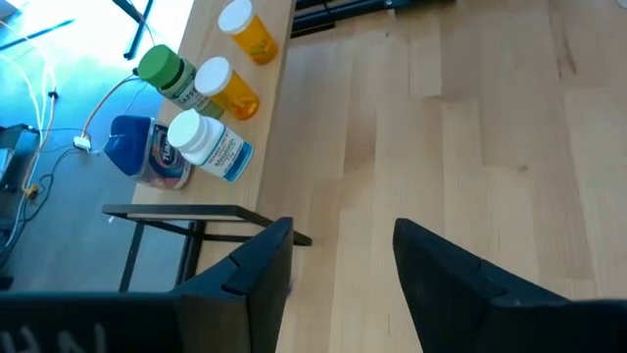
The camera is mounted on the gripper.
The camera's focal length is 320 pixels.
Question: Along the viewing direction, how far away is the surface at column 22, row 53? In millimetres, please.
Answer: 3182 millimetres

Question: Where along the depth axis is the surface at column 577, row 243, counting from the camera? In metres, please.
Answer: 0.335 metres

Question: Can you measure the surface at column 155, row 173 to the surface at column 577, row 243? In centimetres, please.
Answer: 45.7 centimetres

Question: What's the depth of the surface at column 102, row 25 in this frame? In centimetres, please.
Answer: 275.3 centimetres

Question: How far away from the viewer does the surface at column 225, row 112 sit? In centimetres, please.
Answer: 39.8 centimetres

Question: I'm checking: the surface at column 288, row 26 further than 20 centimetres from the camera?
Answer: yes

